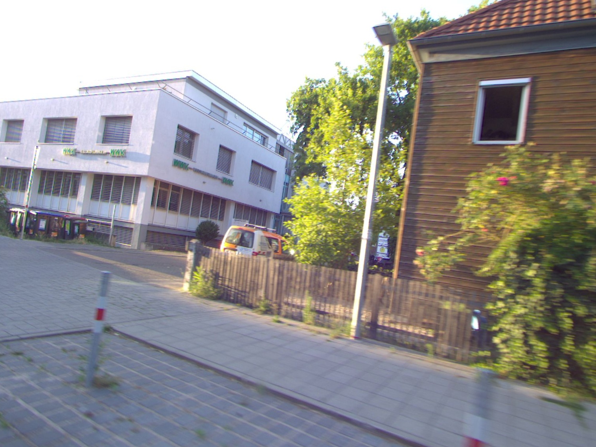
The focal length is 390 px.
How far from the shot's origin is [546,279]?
5043 mm

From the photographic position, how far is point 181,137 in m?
24.2

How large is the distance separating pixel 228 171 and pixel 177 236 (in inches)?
245

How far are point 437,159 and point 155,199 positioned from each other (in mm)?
18859

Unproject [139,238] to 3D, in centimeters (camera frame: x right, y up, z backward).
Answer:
(-907, -82, -2200)

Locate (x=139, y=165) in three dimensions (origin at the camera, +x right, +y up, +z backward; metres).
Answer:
(-9.00, 3.14, -21.96)

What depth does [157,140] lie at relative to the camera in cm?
2194

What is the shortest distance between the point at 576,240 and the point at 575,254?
0.59 feet

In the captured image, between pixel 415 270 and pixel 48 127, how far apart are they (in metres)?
28.2

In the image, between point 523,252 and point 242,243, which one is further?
point 242,243

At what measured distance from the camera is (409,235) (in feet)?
28.3

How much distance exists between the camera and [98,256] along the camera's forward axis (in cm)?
1278

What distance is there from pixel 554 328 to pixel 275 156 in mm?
29731

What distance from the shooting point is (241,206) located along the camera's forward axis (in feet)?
102

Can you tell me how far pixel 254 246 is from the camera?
13.8 metres

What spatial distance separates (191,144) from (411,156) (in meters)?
19.2

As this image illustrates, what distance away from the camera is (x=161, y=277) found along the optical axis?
10.6 metres

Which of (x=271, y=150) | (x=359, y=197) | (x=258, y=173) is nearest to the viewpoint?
(x=359, y=197)

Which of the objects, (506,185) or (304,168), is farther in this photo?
(304,168)

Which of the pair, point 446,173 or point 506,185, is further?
point 446,173

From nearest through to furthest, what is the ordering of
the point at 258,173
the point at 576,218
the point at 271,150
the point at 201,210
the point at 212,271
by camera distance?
the point at 576,218
the point at 212,271
the point at 201,210
the point at 258,173
the point at 271,150

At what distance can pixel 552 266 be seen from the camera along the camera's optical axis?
501cm

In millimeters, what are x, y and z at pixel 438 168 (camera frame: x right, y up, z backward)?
(3049, 1143, -8497)
